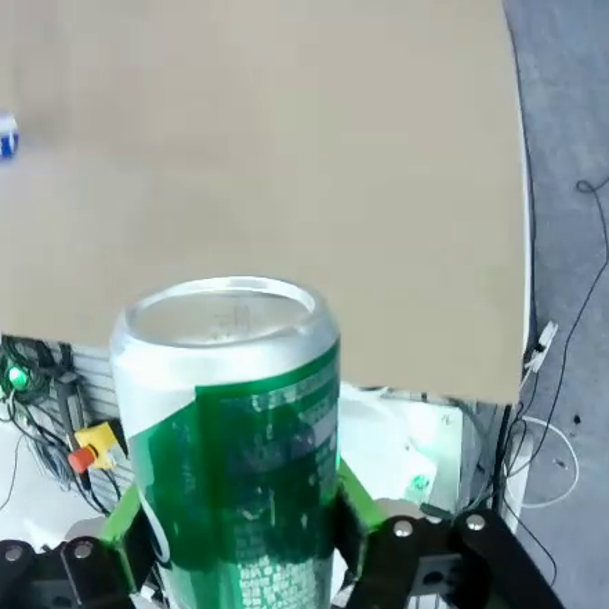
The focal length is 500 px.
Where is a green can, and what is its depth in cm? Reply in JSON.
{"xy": [227, 362], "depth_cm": 9.3}
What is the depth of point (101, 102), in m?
0.384
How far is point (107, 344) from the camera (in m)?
0.530
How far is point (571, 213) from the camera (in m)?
0.924
